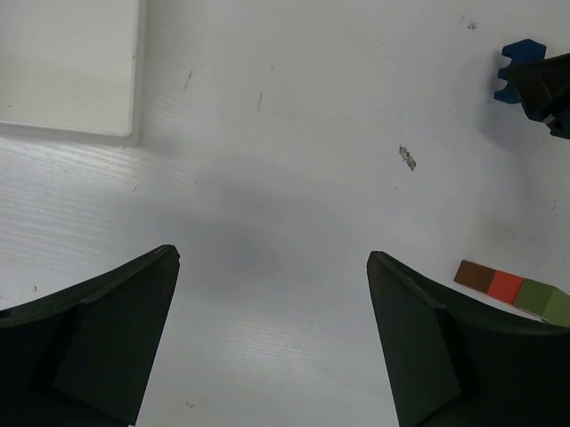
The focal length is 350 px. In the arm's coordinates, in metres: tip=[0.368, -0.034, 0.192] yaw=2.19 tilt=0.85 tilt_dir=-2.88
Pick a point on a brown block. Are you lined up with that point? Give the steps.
Brown block: pixel (476, 276)
Going straight down, the gripper lands at: (206, 216)
Gap right in the image ≈ 0.302 m
Gap up in the image ≈ -0.076 m
Image right, in the arm's axes = (cos(yaw), sin(yaw)) = (cos(2.19), sin(2.19)) = (-0.580, 0.814)
Image up, in the arm's axes = (-sin(yaw), cos(yaw)) = (-0.814, -0.580)
Move = gap right × image right + gap up × image up = 0.302 × (-0.580, 0.814) + (-0.076) × (-0.814, -0.580) = (-0.113, 0.290) m
Goal = tip + move = (0.368, -0.034) + (-0.113, 0.290) = (0.255, 0.256) m
Length of the move = √((-0.113)² + 0.290²) = 0.311 m
Lined up (within 0.02 m)? 0.311 ≥ 0.02, so no
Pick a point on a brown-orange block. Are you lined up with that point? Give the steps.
Brown-orange block: pixel (505, 285)
Going straight down, the gripper lands at: (206, 216)
Gap right in the image ≈ 0.290 m
Gap up in the image ≈ -0.073 m
Image right, in the arm's axes = (cos(yaw), sin(yaw)) = (cos(2.19), sin(2.19)) = (-0.580, 0.814)
Image up, in the arm's axes = (-sin(yaw), cos(yaw)) = (-0.814, -0.580)
Move = gap right × image right + gap up × image up = 0.290 × (-0.580, 0.814) + (-0.073) × (-0.814, -0.580) = (-0.109, 0.278) m
Goal = tip + move = (0.368, -0.034) + (-0.109, 0.278) = (0.259, 0.244) m
Length of the move = √((-0.109)² + 0.278²) = 0.299 m
Lined up (within 0.02 m)? 0.299 ≥ 0.02, so no
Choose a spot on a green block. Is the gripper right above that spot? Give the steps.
Green block: pixel (535, 294)
Going straight down, the gripper lands at: (206, 216)
Gap right in the image ≈ 0.290 m
Gap up in the image ≈ -0.073 m
Image right, in the arm's axes = (cos(yaw), sin(yaw)) = (cos(2.19), sin(2.19)) = (-0.580, 0.814)
Image up, in the arm's axes = (-sin(yaw), cos(yaw)) = (-0.814, -0.580)
Move = gap right × image right + gap up × image up = 0.290 × (-0.580, 0.814) + (-0.073) × (-0.814, -0.580) = (-0.109, 0.278) m
Goal = tip + move = (0.368, -0.034) + (-0.109, 0.278) = (0.259, 0.244) m
Length of the move = √((-0.109)² + 0.278²) = 0.299 m
Lined up (within 0.02 m)? 0.299 ≥ 0.02, so no
